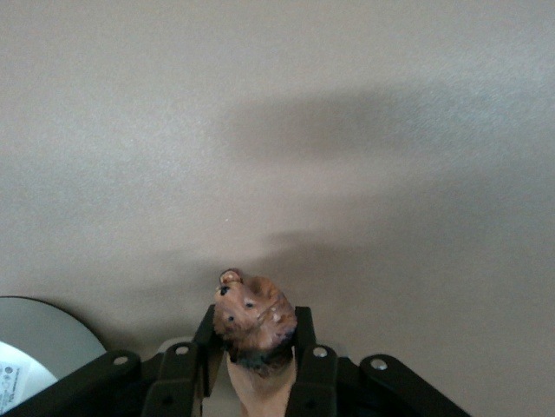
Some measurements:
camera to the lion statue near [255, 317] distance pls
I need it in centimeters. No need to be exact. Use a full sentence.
From where the picture was taken, the lion statue near [255, 317] is about 13 centimeters away.
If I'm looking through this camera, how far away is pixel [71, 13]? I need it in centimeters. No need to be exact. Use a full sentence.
As far as I can tell, pixel [71, 13] is 17 centimeters from the camera.
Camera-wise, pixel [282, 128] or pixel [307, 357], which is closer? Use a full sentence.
In this photo, of pixel [282, 128] and pixel [307, 357], the one closer to the camera is pixel [307, 357].
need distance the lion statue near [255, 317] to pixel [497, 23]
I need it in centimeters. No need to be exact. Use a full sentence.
The distance of the lion statue near [255, 317] from pixel [497, 23] is about 18 centimeters.
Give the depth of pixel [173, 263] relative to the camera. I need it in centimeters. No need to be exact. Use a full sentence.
From where the picture was taken, pixel [173, 263] is about 19 centimeters away.
